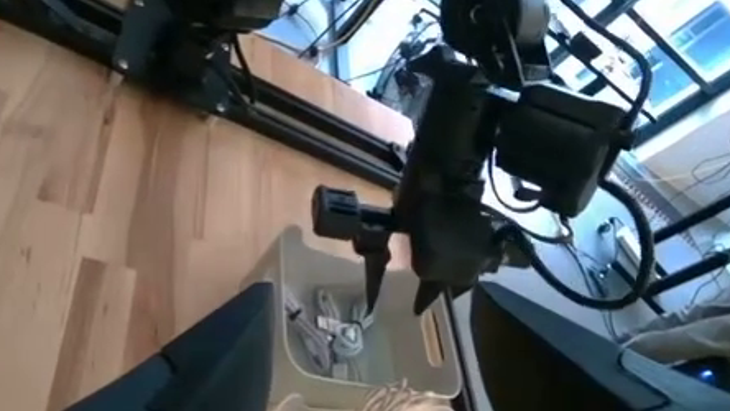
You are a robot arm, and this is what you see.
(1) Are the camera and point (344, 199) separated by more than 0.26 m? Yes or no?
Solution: Yes
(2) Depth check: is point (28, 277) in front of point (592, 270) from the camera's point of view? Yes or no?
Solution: Yes
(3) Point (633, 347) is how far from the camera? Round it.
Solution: 2.7 m
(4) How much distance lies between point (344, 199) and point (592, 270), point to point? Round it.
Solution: 3.1 m
